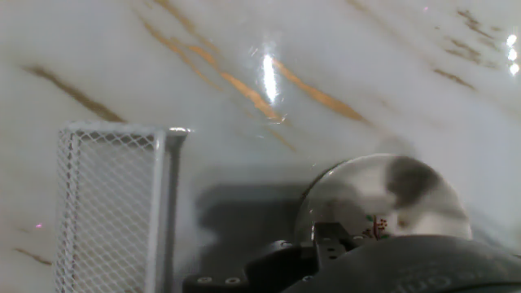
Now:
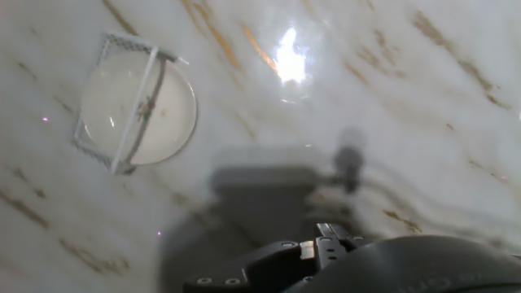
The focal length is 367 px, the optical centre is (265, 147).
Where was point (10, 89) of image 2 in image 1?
out of view
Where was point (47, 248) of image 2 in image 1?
out of view
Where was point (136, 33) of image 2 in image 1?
[118, 118]
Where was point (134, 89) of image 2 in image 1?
[137, 199]
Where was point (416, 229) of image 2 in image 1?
out of view
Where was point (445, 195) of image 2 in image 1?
out of view
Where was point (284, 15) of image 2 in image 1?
[328, 24]
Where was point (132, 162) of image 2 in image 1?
out of view
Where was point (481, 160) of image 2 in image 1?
out of view
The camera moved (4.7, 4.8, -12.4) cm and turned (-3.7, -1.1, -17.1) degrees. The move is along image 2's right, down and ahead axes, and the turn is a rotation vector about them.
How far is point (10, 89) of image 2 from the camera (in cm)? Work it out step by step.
Same point in image 1: out of view, so can't triangulate
Estimated depth ≈ 34.4 cm
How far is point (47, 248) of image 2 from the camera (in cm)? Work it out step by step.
Same point in image 1: out of view, so can't triangulate
Estimated depth ≈ 36.5 cm
